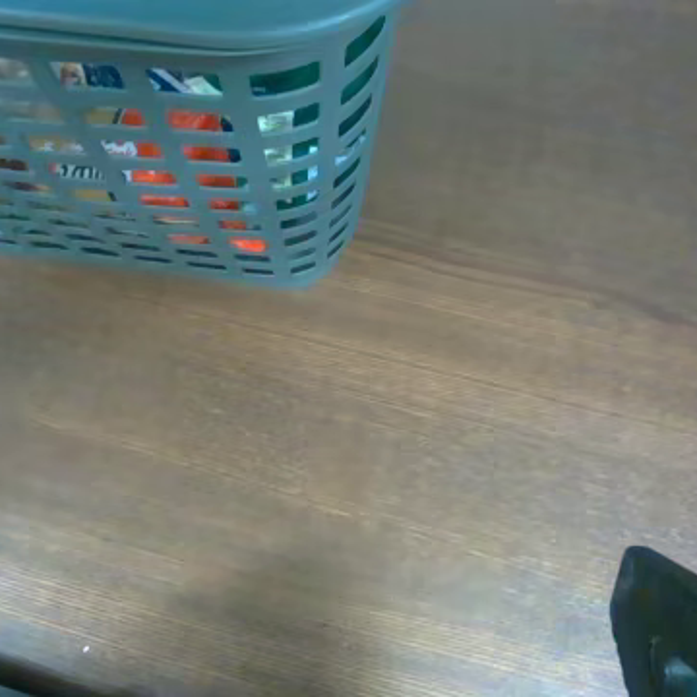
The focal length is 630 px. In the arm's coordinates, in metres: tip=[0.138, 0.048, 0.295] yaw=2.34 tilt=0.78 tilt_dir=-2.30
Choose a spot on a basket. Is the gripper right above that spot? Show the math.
Basket: pixel (128, 138)
Where the gripper would land: (338, 574)
Gap right in the image ≈ -0.082 m
Gap up in the image ≈ 0.171 m
Image right, in the arm's axes = (cos(yaw), sin(yaw)) = (cos(2.34), sin(2.34)) = (-0.696, 0.718)
Image up, in the arm's axes = (-sin(yaw), cos(yaw)) = (-0.718, -0.696)
Move = gap right × image right + gap up × image up = -0.082 × (-0.696, 0.718) + 0.171 × (-0.718, -0.696) = (-0.066, -0.178) m
New position = tip + move = (0.138, 0.048) + (-0.066, -0.178) = (0.072, -0.130) m
Length of the move = √((-0.066)² + (-0.178)²) = 0.190 m
Lined up (within 0.02 m)? 0.190 ≥ 0.02, so no
